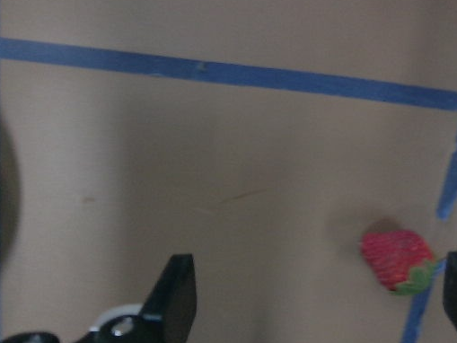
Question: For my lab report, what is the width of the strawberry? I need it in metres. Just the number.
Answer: 0.036

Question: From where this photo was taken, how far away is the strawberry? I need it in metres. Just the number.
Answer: 0.229

